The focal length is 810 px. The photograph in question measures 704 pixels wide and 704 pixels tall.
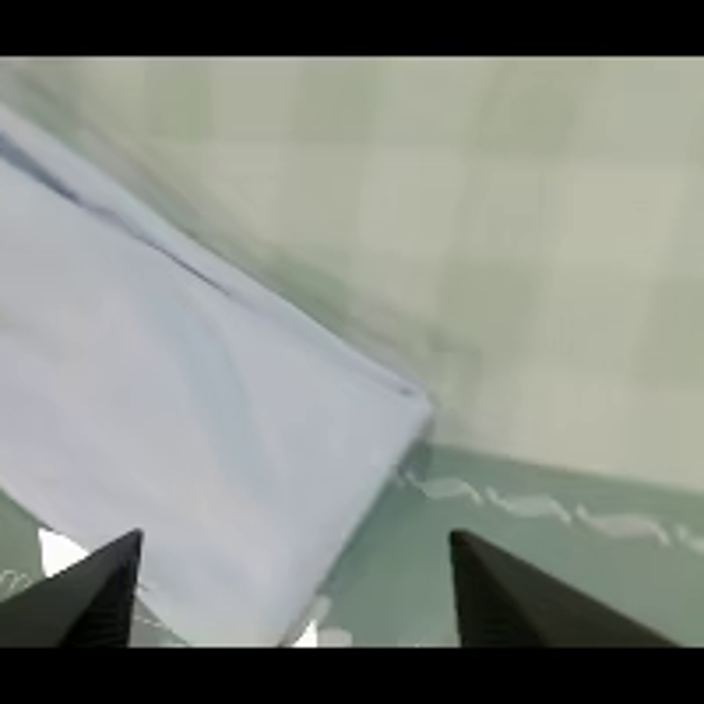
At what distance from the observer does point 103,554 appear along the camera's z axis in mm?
170

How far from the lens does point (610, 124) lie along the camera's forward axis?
293 mm

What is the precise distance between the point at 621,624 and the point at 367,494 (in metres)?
0.223

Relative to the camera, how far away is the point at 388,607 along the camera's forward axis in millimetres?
372

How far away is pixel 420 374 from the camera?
1.123ft

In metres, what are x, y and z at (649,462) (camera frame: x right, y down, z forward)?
(0.110, 0.041, 0.306)

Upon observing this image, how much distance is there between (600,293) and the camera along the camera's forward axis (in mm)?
305

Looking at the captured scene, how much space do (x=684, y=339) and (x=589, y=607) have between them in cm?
17.0

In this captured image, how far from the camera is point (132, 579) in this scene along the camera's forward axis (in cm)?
17.9

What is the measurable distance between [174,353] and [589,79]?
0.697 ft

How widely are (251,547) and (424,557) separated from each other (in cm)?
8.3

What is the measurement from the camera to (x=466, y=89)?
312 millimetres

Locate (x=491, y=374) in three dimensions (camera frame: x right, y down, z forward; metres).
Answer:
(0.056, 0.009, 0.329)

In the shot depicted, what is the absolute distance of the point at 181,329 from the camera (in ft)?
1.251

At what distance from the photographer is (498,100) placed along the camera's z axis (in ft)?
1.009

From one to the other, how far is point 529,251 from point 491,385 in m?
0.055

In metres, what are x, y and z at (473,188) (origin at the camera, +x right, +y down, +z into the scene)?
(0.046, -0.063, 0.318)

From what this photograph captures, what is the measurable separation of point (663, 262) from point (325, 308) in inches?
5.35
